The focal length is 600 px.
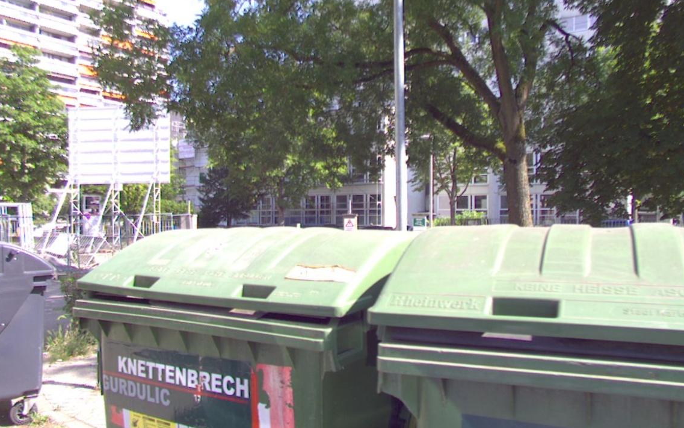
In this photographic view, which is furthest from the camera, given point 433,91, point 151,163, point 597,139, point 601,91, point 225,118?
point 151,163

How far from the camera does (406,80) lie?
6.10 metres

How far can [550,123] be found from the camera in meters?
18.0

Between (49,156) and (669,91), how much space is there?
3152 centimetres

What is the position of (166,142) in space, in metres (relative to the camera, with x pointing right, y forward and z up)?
(-7.99, 27.09, 3.15)

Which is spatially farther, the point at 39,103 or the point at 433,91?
the point at 39,103

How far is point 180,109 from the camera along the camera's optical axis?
34.0ft

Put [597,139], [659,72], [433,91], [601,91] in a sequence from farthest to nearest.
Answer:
[601,91] → [659,72] → [597,139] → [433,91]

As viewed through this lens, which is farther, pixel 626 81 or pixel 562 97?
pixel 562 97

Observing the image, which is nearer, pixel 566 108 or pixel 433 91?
pixel 433 91

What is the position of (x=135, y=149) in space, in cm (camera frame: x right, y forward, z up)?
(-946, 2730, 286)

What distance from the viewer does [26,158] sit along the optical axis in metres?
35.0

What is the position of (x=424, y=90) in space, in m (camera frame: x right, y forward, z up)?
(2.08, 15.28, 3.02)

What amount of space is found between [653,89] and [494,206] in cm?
1796

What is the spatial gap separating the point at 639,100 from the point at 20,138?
28722mm

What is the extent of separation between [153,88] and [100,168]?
66.7 ft

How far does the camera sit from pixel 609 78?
738 inches

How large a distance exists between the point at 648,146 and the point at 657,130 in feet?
1.98

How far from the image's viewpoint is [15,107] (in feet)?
105

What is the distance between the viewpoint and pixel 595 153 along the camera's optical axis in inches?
576

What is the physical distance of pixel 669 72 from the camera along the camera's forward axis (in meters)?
15.6

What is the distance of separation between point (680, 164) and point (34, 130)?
29.9 metres

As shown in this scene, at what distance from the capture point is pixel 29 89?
31.8m
